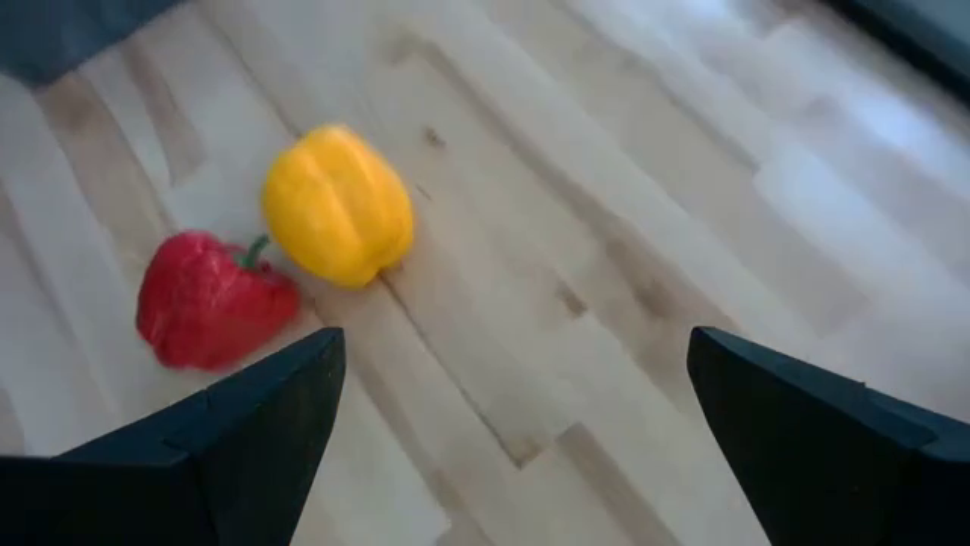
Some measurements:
Q1. How much left-right adjustment before the fingers are lined up with the yellow pepper at (335, 194)? Round it. Reply in plain English.
A1. Probably 8 cm left.

Q2. Say whether the red pepper at (217, 302) is less than 50 cm from the pincer tips. Write 1 for yes and 0 for no.
A2. 1

Q3. If we only count the gripper's forward direction, how far is the yellow pepper at (335, 194) from the fingertips? Round it. Reply in plain English.
A3. 15 cm from the fingertips.

